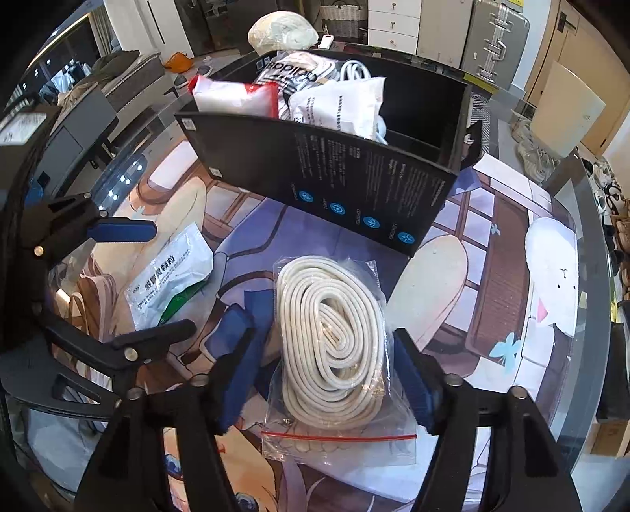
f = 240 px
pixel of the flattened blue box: Not in the image
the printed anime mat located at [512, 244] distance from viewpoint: 144 mm
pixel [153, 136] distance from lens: 279 mm
